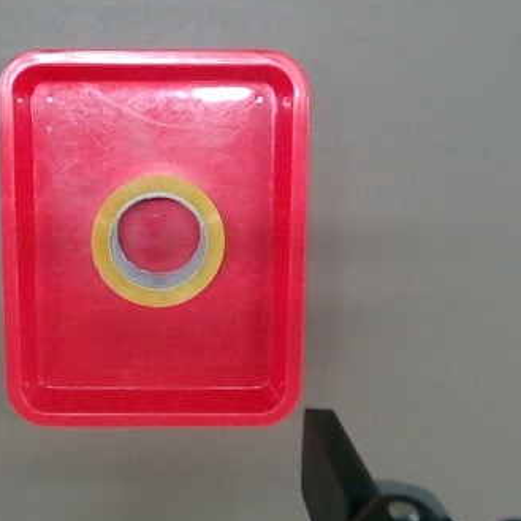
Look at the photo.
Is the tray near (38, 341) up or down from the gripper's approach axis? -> The gripper should go down.
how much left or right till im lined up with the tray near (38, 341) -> Roughly 10.8cm to the left.
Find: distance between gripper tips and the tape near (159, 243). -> The tape near (159, 243) is 39.9cm away.
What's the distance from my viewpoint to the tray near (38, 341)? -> The camera is 57.1cm from the tray near (38, 341).
